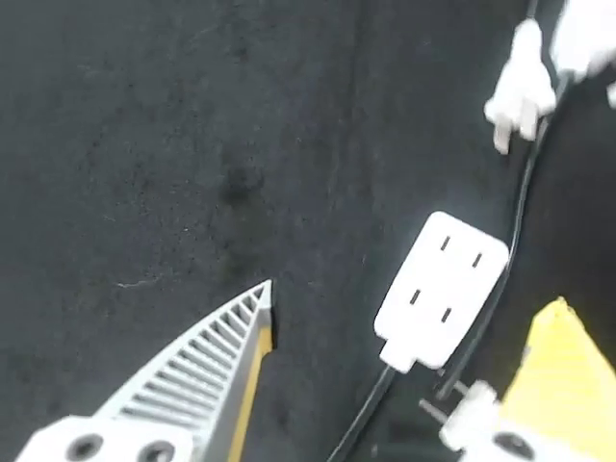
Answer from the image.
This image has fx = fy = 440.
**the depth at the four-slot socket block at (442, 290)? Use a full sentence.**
Measured from the camera, the four-slot socket block at (442, 290) is 15.4 centimetres away.

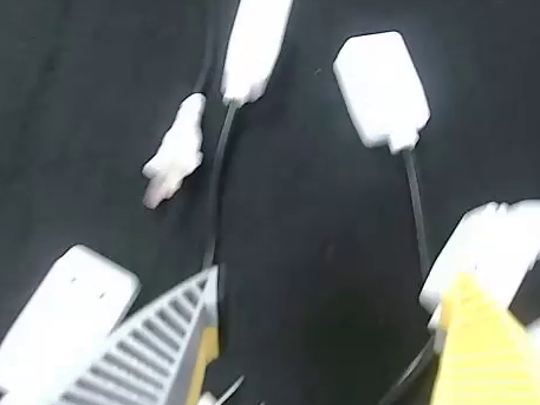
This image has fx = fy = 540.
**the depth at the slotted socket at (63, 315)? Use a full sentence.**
Measured from the camera, the slotted socket at (63, 315) is 18.9 centimetres away.

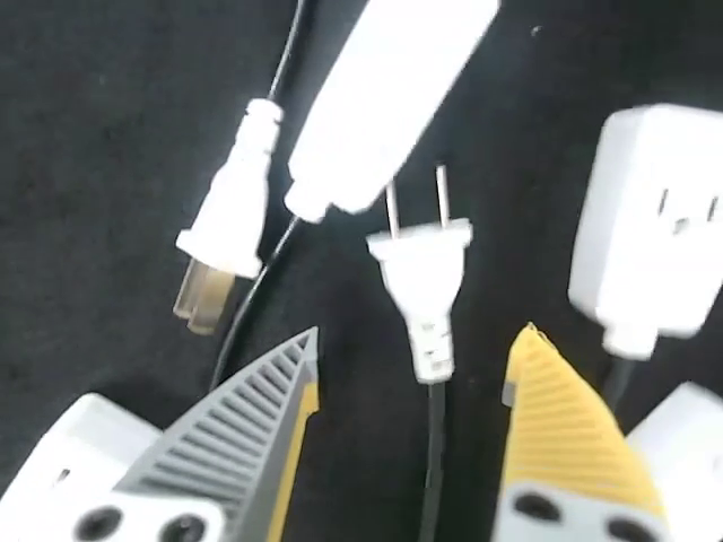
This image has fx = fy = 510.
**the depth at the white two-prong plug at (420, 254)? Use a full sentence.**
Measured from the camera, the white two-prong plug at (420, 254) is 11.6 centimetres away.

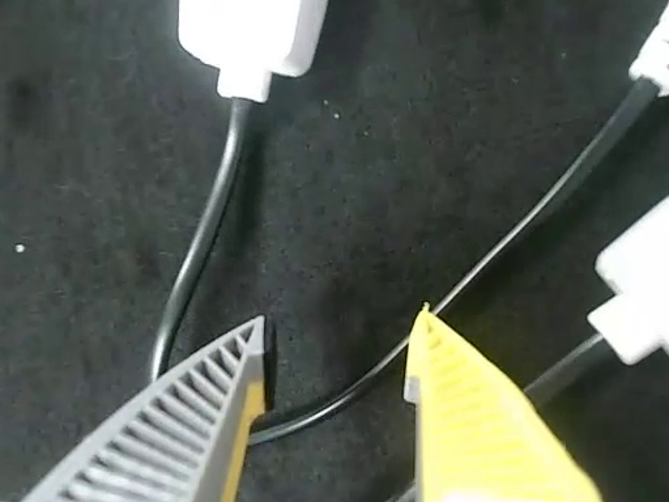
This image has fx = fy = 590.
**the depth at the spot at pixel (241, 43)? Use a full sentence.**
Measured from the camera, the spot at pixel (241, 43) is 13.1 centimetres away.

